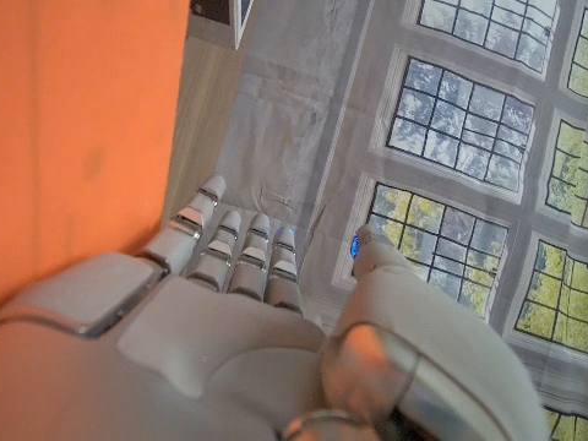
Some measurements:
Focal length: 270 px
1. Looking at this photo, what's the depth of the surface at (441,139)? In centimeters, please. A rough figure will do. Digits only.
56
2. farther from camera: the surface at (306,211) or the surface at (584,350)?
surface at (584,350)
3. Where along the depth axis is the surface at (489,259), counting from the camera? In centimeters, please. A rough figure will do. Digits only.
56
4. What is the depth value of the surface at (433,92)? In centimeters, please. A rough figure will do. Digits only.
56
5. how far away is the surface at (496,31) from the camera in this shot
In centimeters, please. A rough figure will do. Digits only.
60
6. Using depth, how far is the surface at (584,350) from the surface at (489,259)? In centimeters, please. A rough figure will do. Digits only.
30
7. Looking at this photo, what's the depth of the surface at (422,114)? In centimeters, please. A rough figure will do. Digits only.
56
